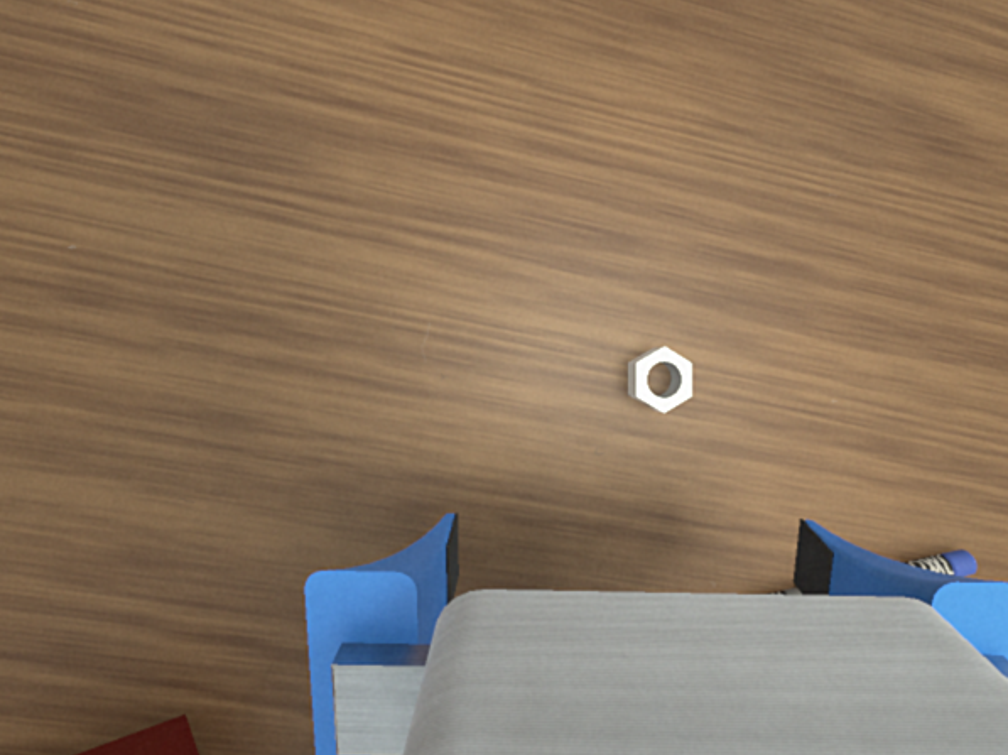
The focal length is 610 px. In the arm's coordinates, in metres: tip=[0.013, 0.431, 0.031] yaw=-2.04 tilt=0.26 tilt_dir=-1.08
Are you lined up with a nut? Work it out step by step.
Nut: at (676, 382)
Where the gripper would land: (590, 509)
Gap right in the image ≈ 0.024 m
Gap up in the image ≈ 0.037 m
Image right, in the arm's axes = (cos(yaw), sin(yaw)) = (cos(-2.04), sin(-2.04)) = (-0.452, -0.892)
Image up, in the arm's axes = (-sin(yaw), cos(yaw)) = (0.892, -0.452)
Move = gap right · image right + gap up · image up = 0.024 · (-0.452, -0.892) + 0.037 · (0.892, -0.452) = (0.022, -0.038) m
New position = tip + move = (0.013, 0.431) + (0.022, -0.038) = (0.035, 0.393) m
Distance to move = √(0.022² + (-0.038)²) = 0.044 m
Lined up (within 0.02 m)? 0.044 ≥ 0.02, so no
